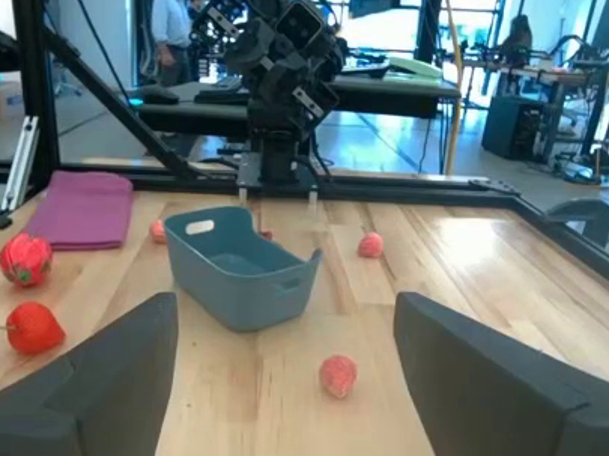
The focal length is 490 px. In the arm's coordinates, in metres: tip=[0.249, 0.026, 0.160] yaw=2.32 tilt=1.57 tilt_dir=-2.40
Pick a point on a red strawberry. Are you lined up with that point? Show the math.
Red strawberry: pixel (35, 333)
Going straight down, the gripper lands: below the image
Gap right in the image ≈ -0.168 m
Gap up in the image ≈ 0.219 m
Image right, in the arm's axes = (cos(yaw), sin(yaw)) = (cos(2.32), sin(2.32)) = (-0.681, 0.732)
Image up, in the arm's axes = (-sin(yaw), cos(yaw)) = (-0.732, -0.681)
Move = gap right × image right + gap up × image up = -0.168 × (-0.681, 0.732) + 0.219 × (-0.732, -0.681) = (-0.046, -0.272) m
Target = tip + move = (0.249, 0.026) + (-0.046, -0.272) = (0.203, -0.246) m
Length of the move = √((-0.046)² + (-0.272)²) = 0.276 m
Lined up (within 0.02 m)? 0.276 ≥ 0.02, so no
